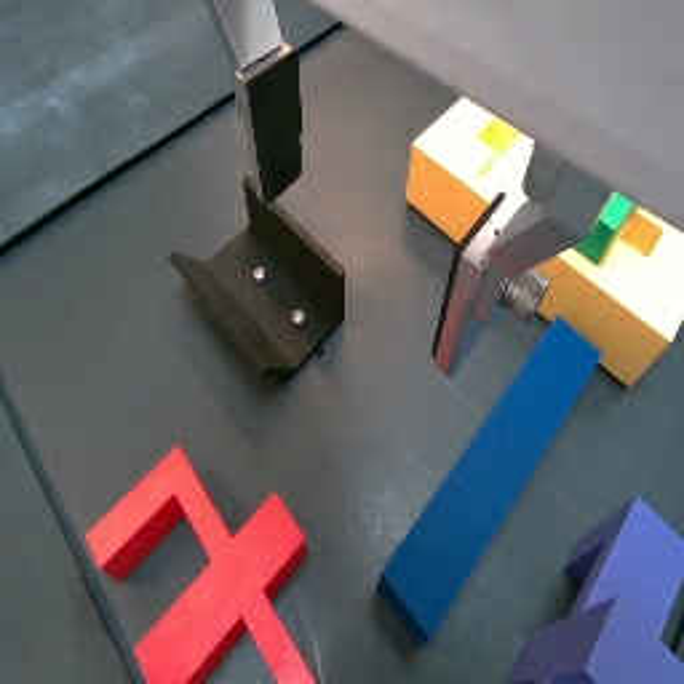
depth reading for the spot at (x=89, y=313): 36.0 cm
the spot at (x=279, y=337) camera distance: 34.3 cm
the spot at (x=84, y=25) to the spot at (x=89, y=313) straight line: 22.4 cm
the spot at (x=84, y=25) observed depth: 40.8 cm
distance camera to the spot at (x=161, y=287): 37.3 cm
